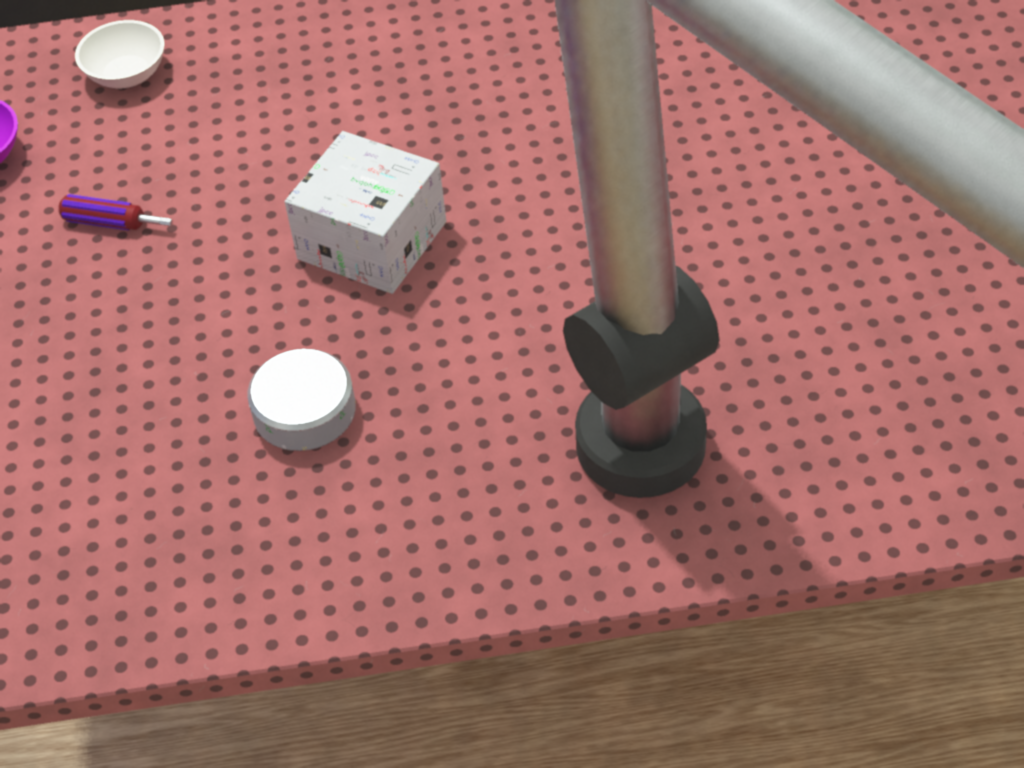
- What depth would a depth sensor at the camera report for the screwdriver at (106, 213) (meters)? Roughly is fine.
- It's 1.6 m away.
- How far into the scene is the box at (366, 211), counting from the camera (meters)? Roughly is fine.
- The box at (366, 211) sits about 1.5 m away.
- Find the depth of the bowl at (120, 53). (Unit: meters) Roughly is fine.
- That's 1.8 m.
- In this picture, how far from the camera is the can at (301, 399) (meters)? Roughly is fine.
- Approximately 1.4 m.
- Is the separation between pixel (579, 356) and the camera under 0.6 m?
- Nope
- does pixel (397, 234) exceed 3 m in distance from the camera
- Nope
